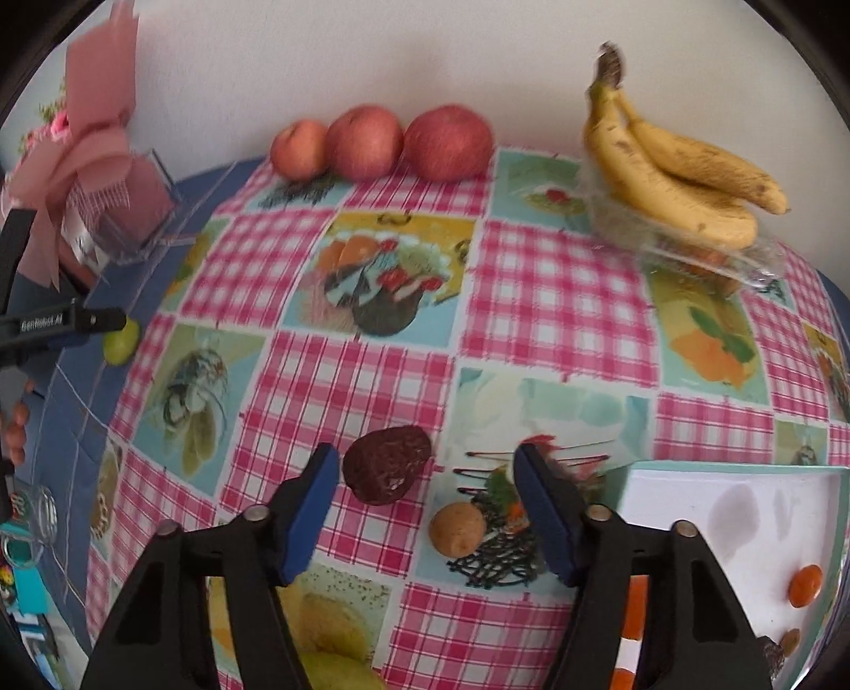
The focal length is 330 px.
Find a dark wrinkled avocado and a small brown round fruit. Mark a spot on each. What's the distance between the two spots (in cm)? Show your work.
Dark wrinkled avocado: at (387, 464), depth ≈ 13.8 cm
Small brown round fruit: at (456, 529), depth ≈ 12.8 cm
Offset in the image plane ≈ 4.1 cm
Depth offset = 13.8 - 12.8 = 1.0 cm
Straight-line distance = sqrt(offset in the image plane^2 + depth offset^2) = sqrt(4.1^2 + 1.0^2) = 4.2 cm
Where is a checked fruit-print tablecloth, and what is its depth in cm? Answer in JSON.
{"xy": [557, 296], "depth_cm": 18.9}
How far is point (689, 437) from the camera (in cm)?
14.2
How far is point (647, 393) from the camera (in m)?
0.16
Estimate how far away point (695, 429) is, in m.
0.14
